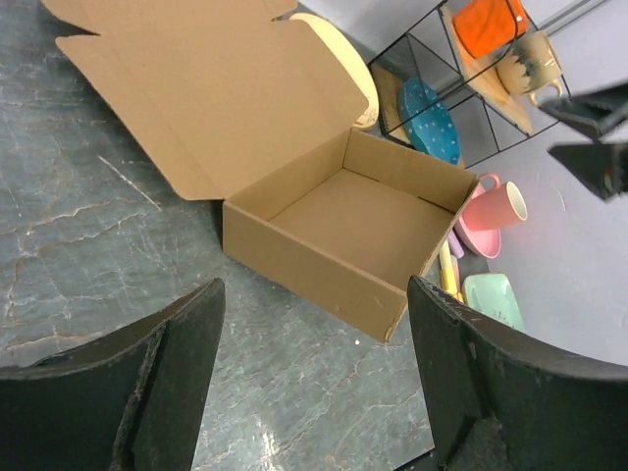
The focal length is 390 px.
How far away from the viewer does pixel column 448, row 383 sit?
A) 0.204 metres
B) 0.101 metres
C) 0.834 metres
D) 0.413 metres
B) 0.101 metres
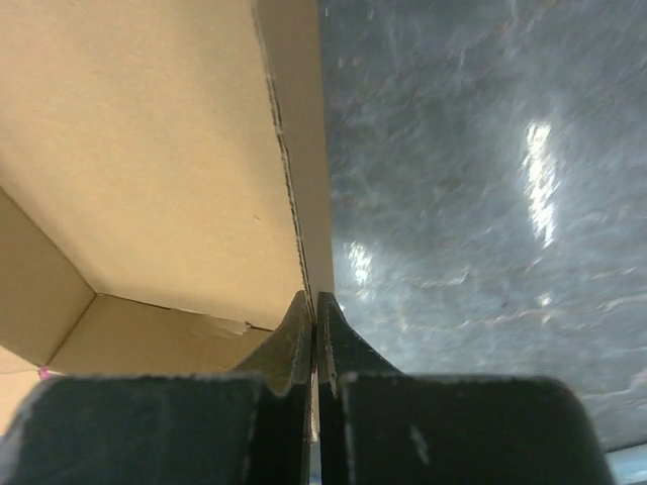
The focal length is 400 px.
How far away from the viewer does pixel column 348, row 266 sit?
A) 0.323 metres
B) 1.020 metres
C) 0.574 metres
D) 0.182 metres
A) 0.323 metres
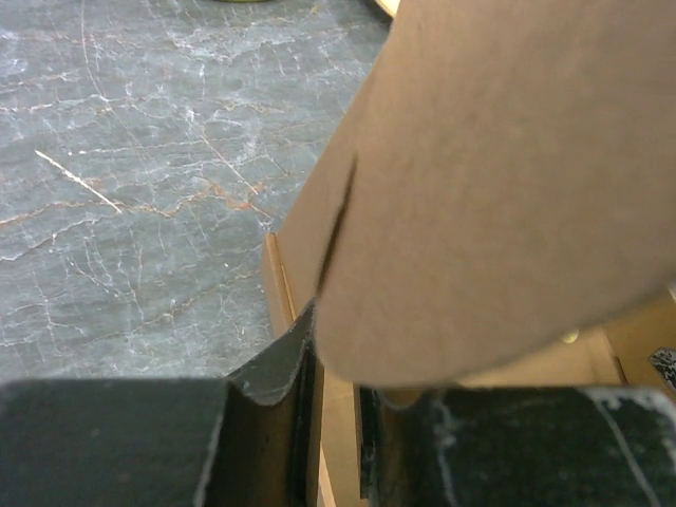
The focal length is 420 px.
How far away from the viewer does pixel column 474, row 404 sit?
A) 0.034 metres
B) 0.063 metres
A) 0.034 metres
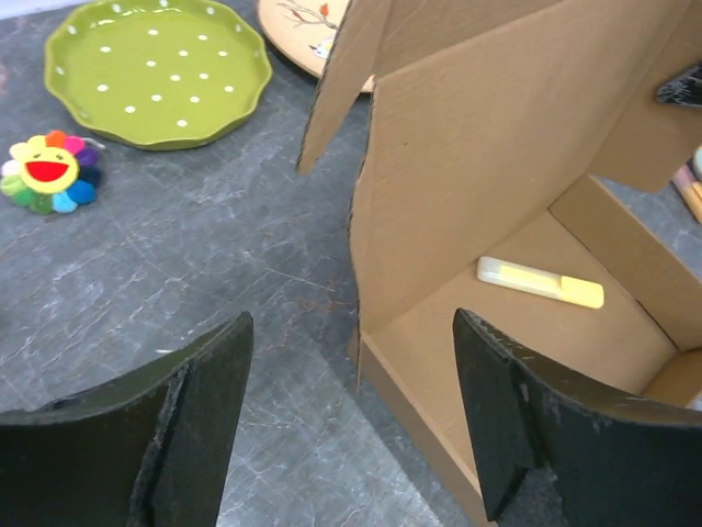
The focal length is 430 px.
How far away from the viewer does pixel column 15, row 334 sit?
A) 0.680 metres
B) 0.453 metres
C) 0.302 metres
C) 0.302 metres
